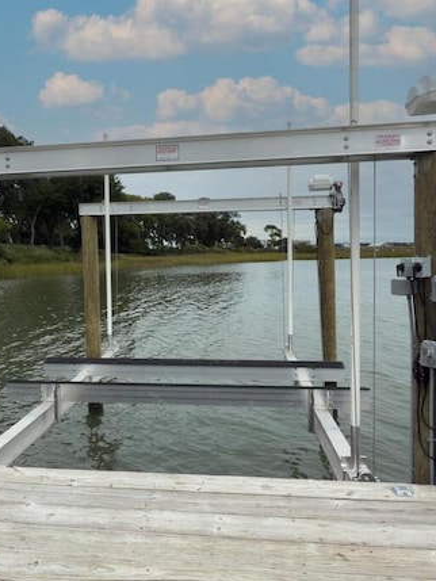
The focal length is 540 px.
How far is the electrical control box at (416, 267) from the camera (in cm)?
326.2
